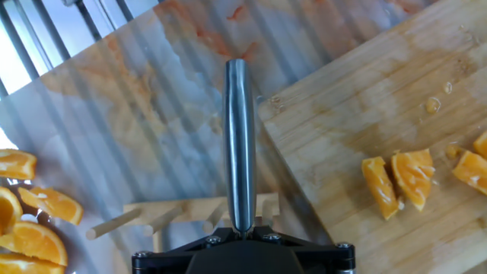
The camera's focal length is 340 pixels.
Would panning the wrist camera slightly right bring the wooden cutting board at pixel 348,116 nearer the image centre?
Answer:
yes
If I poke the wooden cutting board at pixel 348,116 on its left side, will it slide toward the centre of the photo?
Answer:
no
